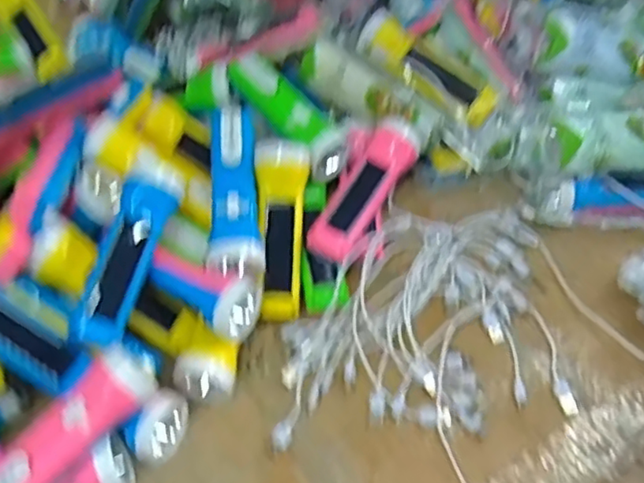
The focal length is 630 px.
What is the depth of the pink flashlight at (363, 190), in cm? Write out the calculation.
Opposite edges: (408, 124), (321, 257)
Real size ≈ 15.9 cm
Apparent size = √((408 - 321)² + (257 - 124)²) = 159 px
Distance = focal length × real size / apparent size = 630 × 15.9 / 159 = 63.0 cm
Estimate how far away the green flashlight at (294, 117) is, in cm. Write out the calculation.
Opposite edges: (241, 56), (342, 170)
Real size ≈ 16.1 cm
Apparent size = √((342 - 241)² + (170 - 56)²) = 152 px
Distance = focal length × real size / apparent size = 630 × 16.1 / 152 = 66.7 cm
